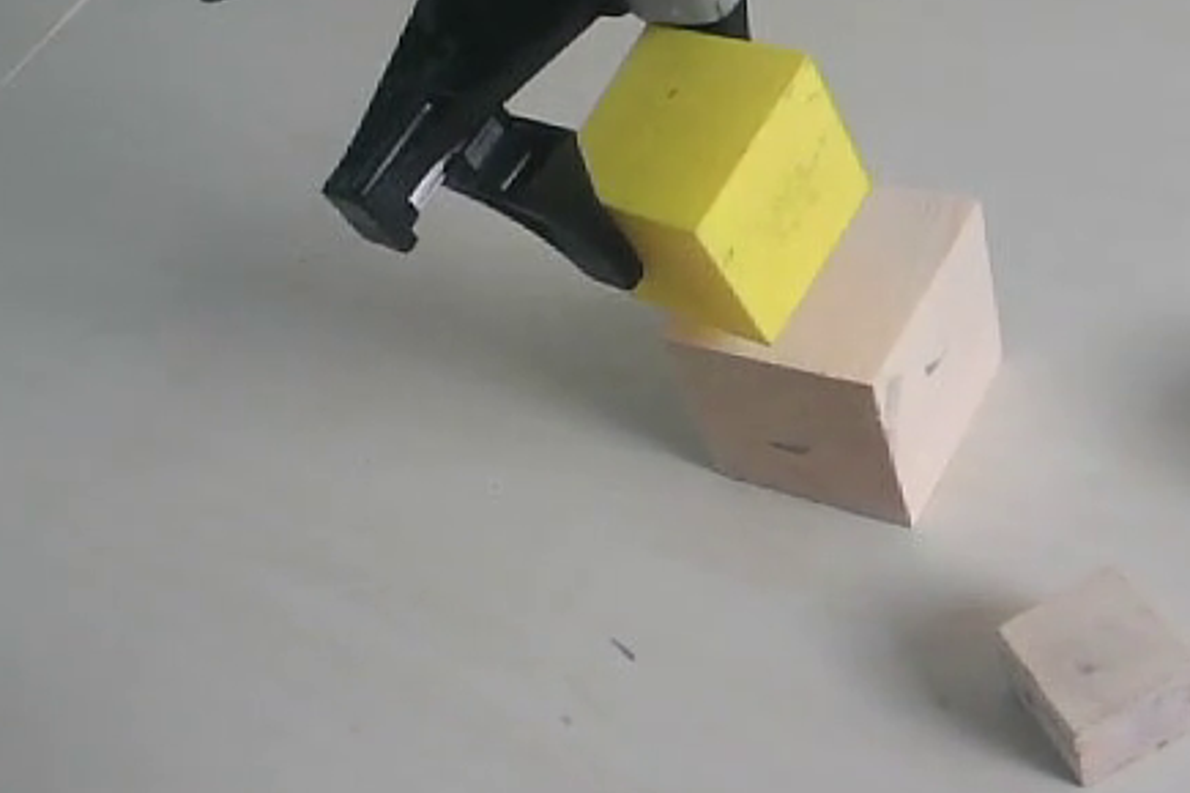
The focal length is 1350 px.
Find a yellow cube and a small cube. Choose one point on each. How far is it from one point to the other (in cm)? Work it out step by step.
Yellow cube: at (726, 168), depth ≈ 37.0 cm
Small cube: at (1109, 679), depth ≈ 37.7 cm
Offset in the image plane ≈ 17.7 cm
Depth offset = 37.7 - 37.0 = 0.7 cm
Distance = √(offset in the image plane² + depth offset²) = √(17.7² + 0.7²) = 17.7 cm
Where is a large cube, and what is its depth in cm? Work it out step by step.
Location: (846, 414)
Edges: (792, 494), (881, 189)
Size in pixels = √((881 - 792)² + (494 - 189)²) = 318 px
Real size ≈ 11.0 cm
Distance from the camera = focal length · real size / size in pixels = 1350 · 11.0 / 318 = 46.7 cm
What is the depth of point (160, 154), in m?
0.779
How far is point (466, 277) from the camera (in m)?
0.630
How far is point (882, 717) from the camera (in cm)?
43.9
